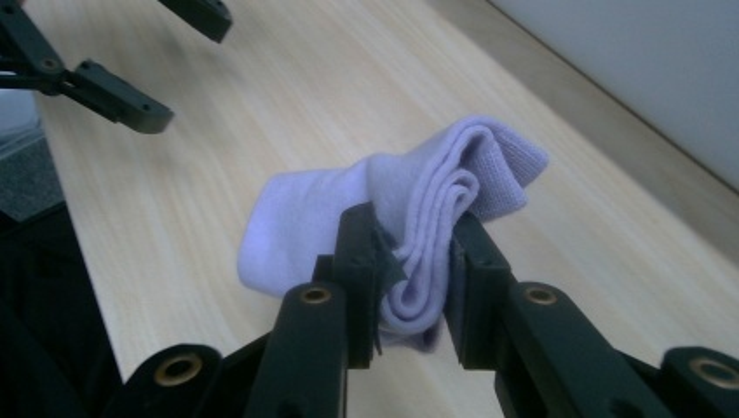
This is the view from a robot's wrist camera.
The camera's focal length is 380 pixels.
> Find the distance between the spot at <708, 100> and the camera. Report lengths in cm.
15.8 centimeters
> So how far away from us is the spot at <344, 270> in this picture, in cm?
6.9 centimeters
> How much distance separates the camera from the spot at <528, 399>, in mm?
62 millimeters
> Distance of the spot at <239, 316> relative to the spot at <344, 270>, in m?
0.121 meters
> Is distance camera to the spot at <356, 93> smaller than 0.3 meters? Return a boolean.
true
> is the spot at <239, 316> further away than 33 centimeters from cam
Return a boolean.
false
